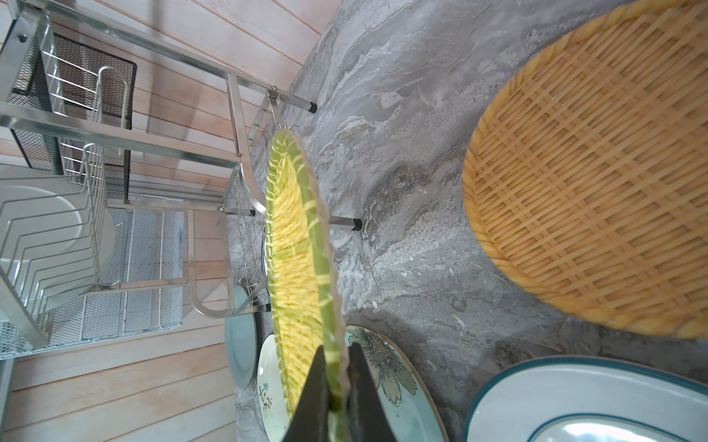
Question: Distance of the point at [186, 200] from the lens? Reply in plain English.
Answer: 0.816 m, roughly.

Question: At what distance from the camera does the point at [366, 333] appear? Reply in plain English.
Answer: Maybe 0.297 m.

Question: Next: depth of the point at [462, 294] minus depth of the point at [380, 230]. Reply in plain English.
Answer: That's about -0.084 m.

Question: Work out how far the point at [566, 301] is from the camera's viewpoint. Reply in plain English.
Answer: 0.163 m from the camera.

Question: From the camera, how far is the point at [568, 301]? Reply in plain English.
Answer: The camera is 0.162 m from the point at [568, 301].

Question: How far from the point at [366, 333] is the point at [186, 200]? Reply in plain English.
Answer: Best guess: 0.768 m.

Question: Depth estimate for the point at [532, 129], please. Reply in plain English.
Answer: That's 0.193 m.

